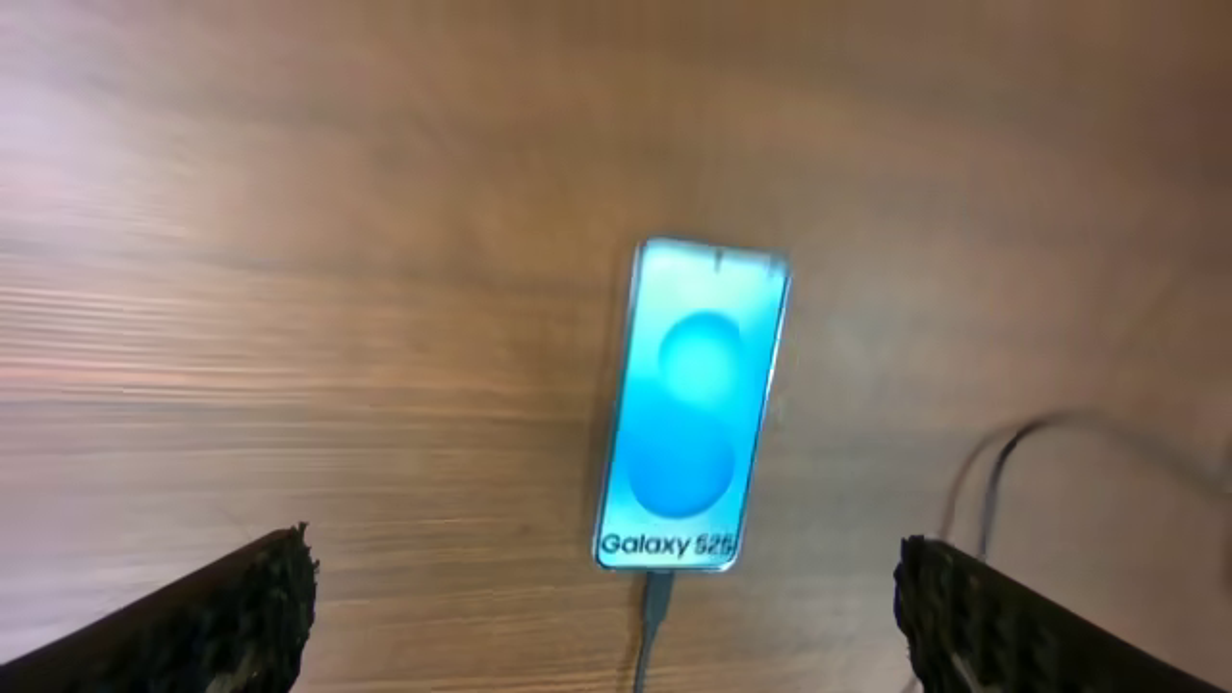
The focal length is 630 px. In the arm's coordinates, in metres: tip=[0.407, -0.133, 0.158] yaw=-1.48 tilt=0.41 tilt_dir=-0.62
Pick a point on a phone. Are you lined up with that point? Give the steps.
Phone: pixel (697, 407)
Going straight down, the gripper lands at: (502, 369)
Gap right in the picture ≈ 0.085 m
Gap up in the picture ≈ -0.019 m
Picture right, in the arm's axes = (cos(yaw), sin(yaw)) = (cos(-1.48), sin(-1.48)) = (0.091, -0.996)
Picture up, in the arm's axes = (-sin(yaw), cos(yaw)) = (0.996, 0.091)
Move = gap right · picture right + gap up · picture up = 0.085 · (0.091, -0.996) + (-0.019) · (0.996, 0.091) = (-0.011, -0.086) m
Goal = tip + move = (0.407, -0.133) + (-0.011, -0.086) = (0.396, -0.219) m
Length of the move = √((-0.011)² + (-0.086)²) = 0.087 m
Lined up (within 0.02 m)? 0.087 ≥ 0.02, so no
